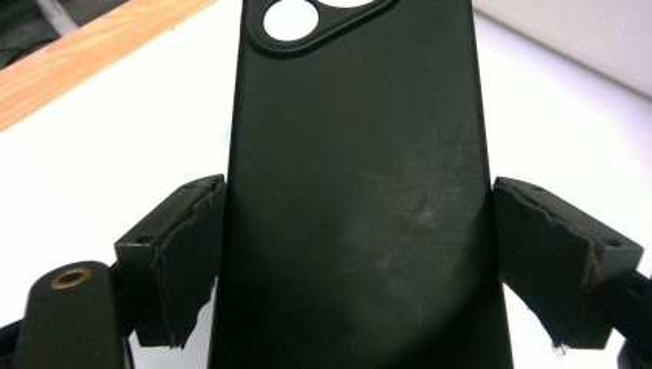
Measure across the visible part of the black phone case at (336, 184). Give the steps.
True span ≈ 6.9 cm
Opposite edges: (229, 184), (489, 184)
Span in the image = 489 − 229 = 260 px
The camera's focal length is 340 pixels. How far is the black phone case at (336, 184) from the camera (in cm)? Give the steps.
Depth = focal length × true span / span in the image = 340 × 6.9 / 260 = 9.0 cm
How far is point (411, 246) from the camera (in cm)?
8.5
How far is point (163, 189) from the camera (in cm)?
19.3
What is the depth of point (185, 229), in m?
0.071
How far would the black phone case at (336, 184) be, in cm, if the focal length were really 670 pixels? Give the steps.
Depth = focal length × true span / span in the image = 670 × 6.9 / 260 = 17.8 cm
